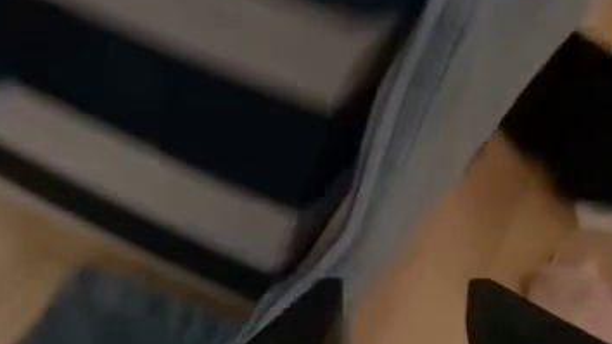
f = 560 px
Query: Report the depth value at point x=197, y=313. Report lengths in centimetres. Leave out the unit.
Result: 32.9
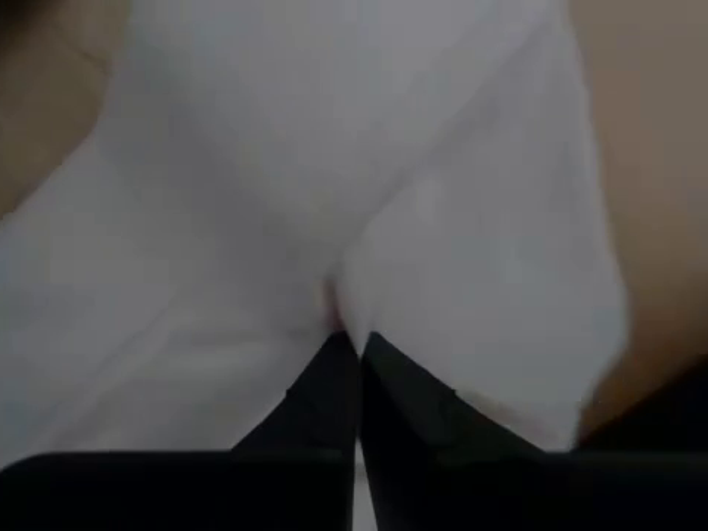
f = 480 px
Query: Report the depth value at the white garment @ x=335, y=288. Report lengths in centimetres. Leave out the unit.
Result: 12.1
